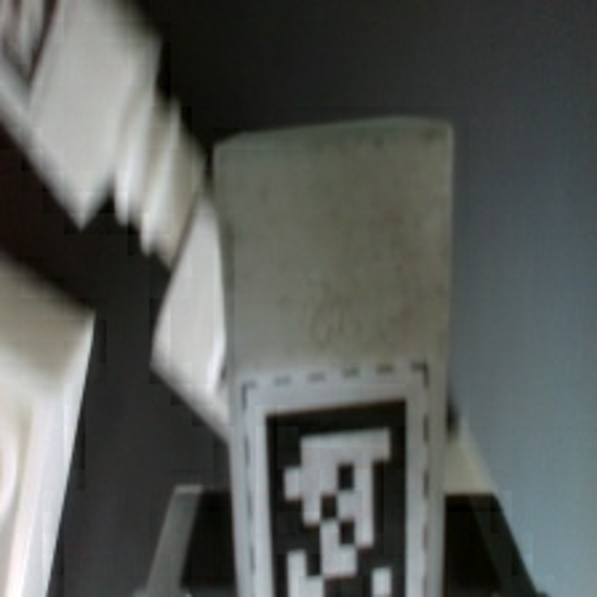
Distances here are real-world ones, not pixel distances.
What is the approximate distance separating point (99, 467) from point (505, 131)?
7.20 inches

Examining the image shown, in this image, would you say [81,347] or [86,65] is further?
[81,347]

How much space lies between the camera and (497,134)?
6.56 inches

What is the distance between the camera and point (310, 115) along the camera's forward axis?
15.9 centimetres

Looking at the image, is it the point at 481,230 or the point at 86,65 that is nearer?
the point at 86,65

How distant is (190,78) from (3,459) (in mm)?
97

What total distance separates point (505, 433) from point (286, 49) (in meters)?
0.135

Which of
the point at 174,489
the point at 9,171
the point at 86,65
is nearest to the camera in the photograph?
the point at 86,65

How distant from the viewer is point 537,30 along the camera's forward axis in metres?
0.160

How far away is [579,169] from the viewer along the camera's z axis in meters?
0.171

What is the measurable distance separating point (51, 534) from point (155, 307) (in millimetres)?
71

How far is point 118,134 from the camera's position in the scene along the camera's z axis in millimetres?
140

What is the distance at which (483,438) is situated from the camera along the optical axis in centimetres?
19.0

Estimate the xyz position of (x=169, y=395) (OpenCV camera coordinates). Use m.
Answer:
(-0.055, 0.024, 0.175)

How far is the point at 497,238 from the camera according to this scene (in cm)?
17.4

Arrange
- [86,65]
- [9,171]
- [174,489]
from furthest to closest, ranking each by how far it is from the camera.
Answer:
[174,489] → [9,171] → [86,65]

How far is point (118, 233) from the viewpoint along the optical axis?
16.1 cm

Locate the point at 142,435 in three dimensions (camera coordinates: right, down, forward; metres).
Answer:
(-0.067, 0.034, 0.178)

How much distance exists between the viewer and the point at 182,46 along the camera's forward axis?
0.152m

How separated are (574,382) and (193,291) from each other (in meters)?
0.167

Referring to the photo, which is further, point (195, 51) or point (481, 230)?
point (481, 230)

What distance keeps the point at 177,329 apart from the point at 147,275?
0.111ft

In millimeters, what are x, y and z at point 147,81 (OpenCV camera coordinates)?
(-54, -41, 146)
